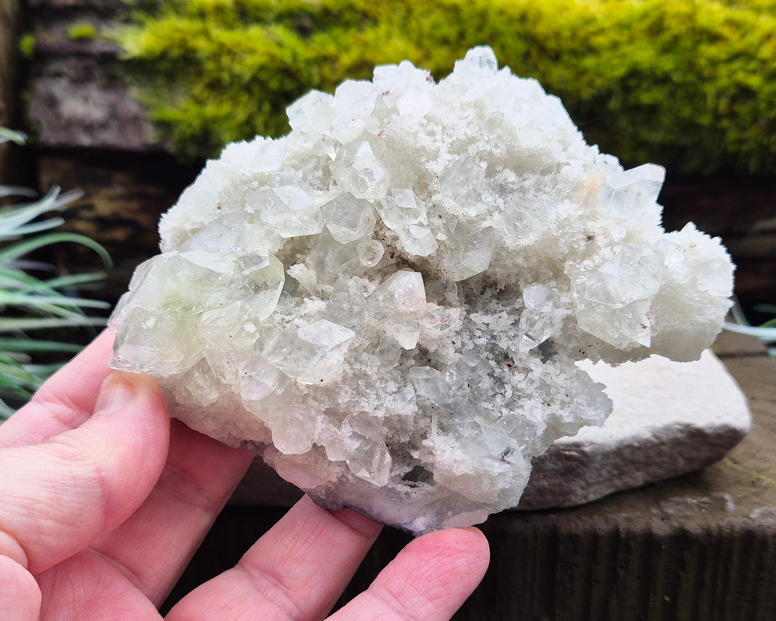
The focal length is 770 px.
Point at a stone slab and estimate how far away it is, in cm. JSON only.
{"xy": [618, 448], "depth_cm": 23.3}
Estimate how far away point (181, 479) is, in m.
0.209
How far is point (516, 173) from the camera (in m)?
0.190
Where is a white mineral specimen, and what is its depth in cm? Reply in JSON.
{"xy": [413, 289], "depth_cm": 17.3}
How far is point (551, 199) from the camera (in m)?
0.185
